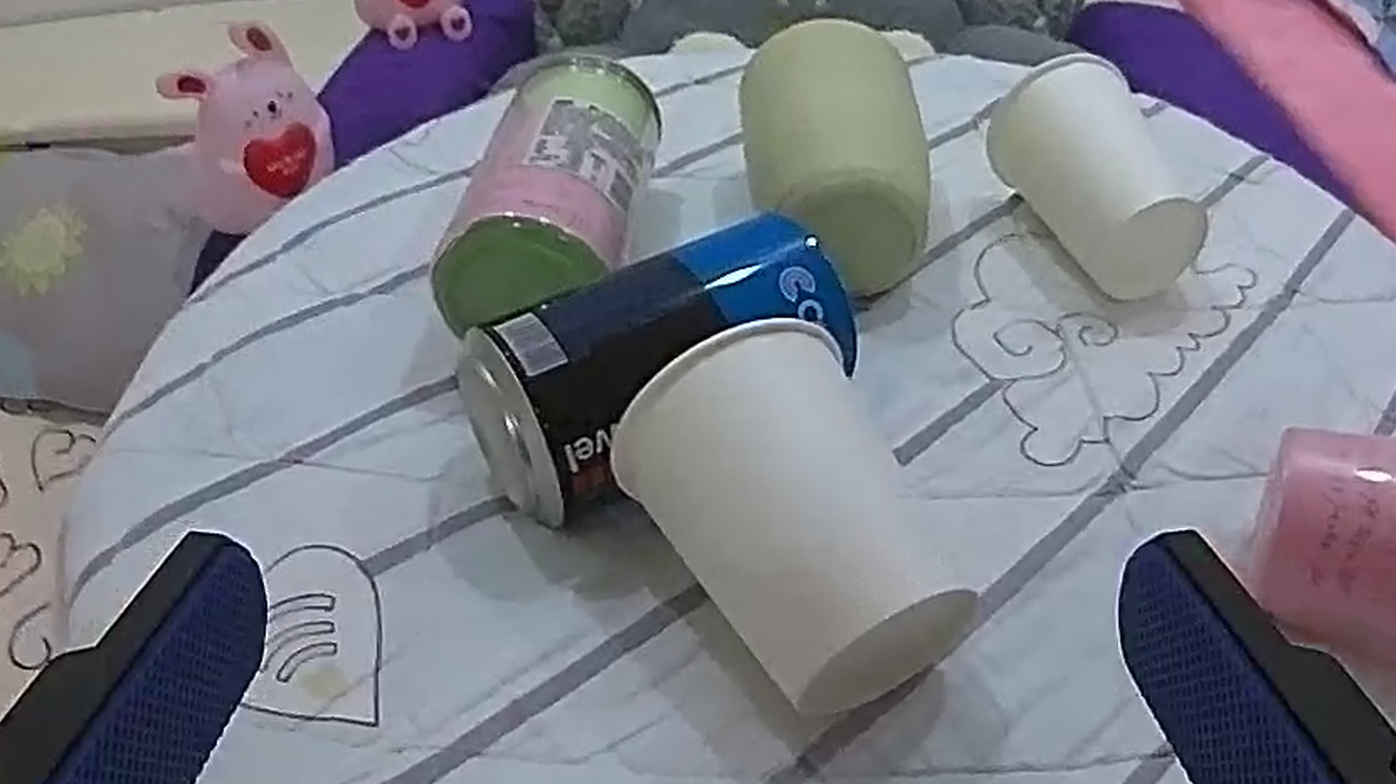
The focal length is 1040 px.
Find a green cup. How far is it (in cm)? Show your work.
Pixel: (840, 155)
Edges: (745, 172), (929, 149)
Span in pixels = √((929 − 745)² + (172 − 149)²) = 185 px
True span ≈ 7.2 cm
Distance from the camera = focal length × true span / span in pixels = 1040 × 7.2 / 185 = 40.5 cm
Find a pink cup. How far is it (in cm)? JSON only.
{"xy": [1374, 542], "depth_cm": 22.1}
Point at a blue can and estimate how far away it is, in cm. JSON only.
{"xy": [651, 350], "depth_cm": 29.1}
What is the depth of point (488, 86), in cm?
97.3
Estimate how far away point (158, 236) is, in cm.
97.8
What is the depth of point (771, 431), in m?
0.253
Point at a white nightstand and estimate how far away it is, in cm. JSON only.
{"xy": [71, 79], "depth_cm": 125.8}
